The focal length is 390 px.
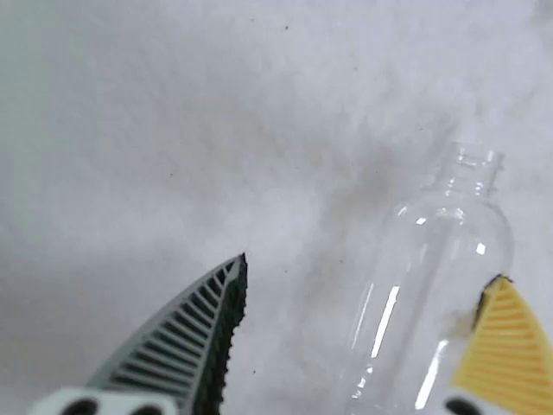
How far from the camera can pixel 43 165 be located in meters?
0.145

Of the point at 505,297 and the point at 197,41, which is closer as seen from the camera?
the point at 505,297

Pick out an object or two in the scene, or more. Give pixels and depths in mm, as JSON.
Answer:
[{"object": "uncapped bottle", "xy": [423, 260], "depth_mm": 143}]

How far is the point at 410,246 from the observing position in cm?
14.4

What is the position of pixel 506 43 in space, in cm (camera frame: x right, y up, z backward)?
(7.7, 5.5, -13.0)

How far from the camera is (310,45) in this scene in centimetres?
13.3

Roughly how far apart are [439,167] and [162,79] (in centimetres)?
10.3

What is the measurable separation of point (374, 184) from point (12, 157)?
134mm

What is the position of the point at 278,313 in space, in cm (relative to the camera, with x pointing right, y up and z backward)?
(0.0, -4.1, -15.4)

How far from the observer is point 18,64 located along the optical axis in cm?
13.9

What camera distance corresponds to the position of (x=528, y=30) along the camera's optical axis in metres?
0.129

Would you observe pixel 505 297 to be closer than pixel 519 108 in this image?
Yes

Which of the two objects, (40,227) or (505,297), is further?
(40,227)

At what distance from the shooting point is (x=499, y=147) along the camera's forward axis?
13.8 centimetres

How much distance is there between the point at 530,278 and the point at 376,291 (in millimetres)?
57

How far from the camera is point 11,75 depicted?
140mm

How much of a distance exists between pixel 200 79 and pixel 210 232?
55mm

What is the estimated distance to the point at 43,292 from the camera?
15.6cm
